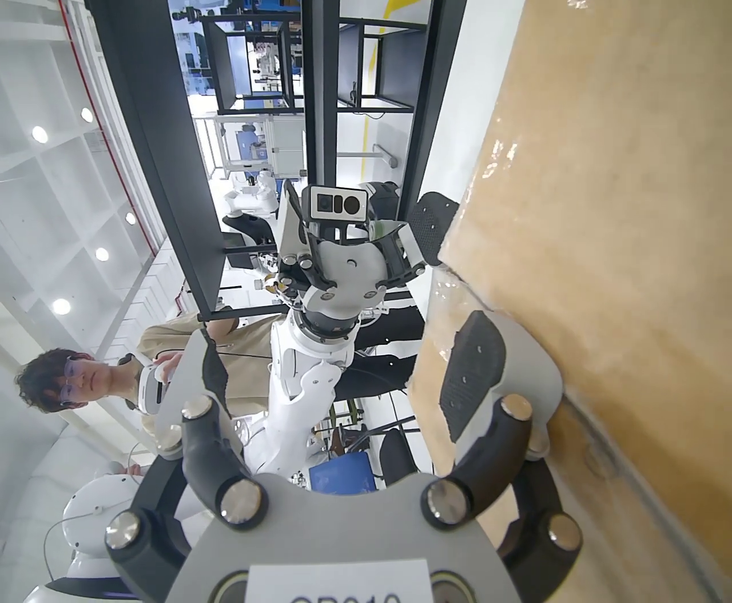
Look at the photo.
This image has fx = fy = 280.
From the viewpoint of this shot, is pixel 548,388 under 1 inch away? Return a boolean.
false

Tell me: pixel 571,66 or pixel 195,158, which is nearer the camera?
Between pixel 571,66 and pixel 195,158, the one closer to the camera is pixel 571,66.

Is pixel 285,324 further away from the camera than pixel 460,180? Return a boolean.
false

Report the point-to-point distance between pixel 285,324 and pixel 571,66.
Taking depth into account, pixel 285,324 and pixel 571,66 are 12.0 inches apart.

